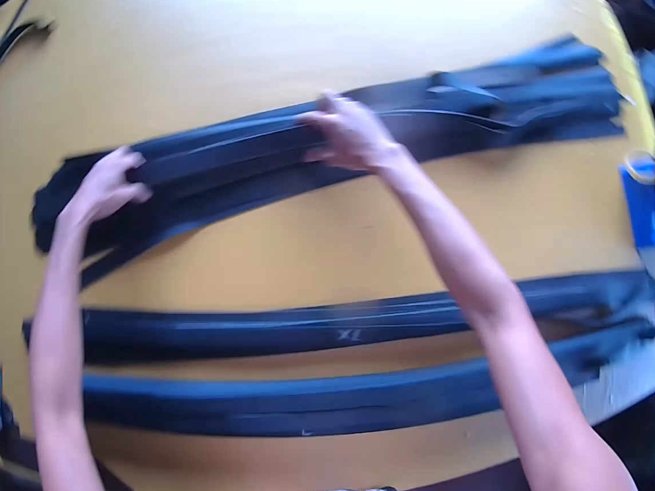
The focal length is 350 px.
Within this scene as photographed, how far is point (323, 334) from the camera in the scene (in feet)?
1.69

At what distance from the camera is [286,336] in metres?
0.52

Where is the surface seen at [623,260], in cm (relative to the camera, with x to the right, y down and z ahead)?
(67.9, 3.6, 59.8)

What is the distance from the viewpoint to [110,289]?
0.49m

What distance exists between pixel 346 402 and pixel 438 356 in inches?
6.19

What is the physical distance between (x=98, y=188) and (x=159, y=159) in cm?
11.7

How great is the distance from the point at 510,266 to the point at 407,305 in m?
0.23

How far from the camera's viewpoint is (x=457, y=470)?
55.5cm

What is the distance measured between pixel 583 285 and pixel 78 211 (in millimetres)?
854

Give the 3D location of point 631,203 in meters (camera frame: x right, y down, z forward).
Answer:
(0.703, -0.099, 0.585)

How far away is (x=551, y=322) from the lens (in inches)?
21.19

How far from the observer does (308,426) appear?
51.5 centimetres

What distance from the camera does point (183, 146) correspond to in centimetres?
47.1

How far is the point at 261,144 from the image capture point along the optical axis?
489 millimetres

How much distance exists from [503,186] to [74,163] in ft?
2.53

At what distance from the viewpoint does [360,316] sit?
511mm

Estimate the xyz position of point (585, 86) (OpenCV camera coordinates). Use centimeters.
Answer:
(59.9, -37.9, 59.7)
